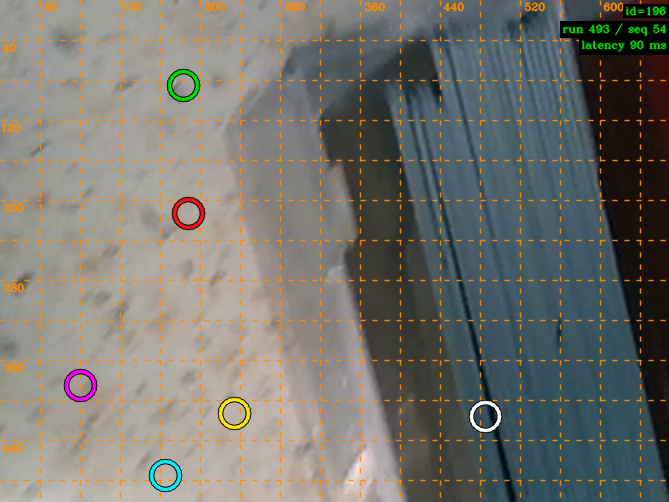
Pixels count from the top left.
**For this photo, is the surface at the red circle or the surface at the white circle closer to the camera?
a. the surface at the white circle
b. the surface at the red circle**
a

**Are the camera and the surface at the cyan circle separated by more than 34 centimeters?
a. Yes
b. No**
b

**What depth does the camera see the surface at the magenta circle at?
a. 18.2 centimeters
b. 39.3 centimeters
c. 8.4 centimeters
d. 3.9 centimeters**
a

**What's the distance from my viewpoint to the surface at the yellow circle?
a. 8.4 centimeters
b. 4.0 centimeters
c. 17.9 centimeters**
c

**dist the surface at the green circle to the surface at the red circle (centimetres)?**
2.2 centimeters.

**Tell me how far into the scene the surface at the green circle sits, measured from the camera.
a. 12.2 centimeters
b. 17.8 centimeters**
b

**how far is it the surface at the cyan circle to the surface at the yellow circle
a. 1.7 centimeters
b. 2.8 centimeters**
a

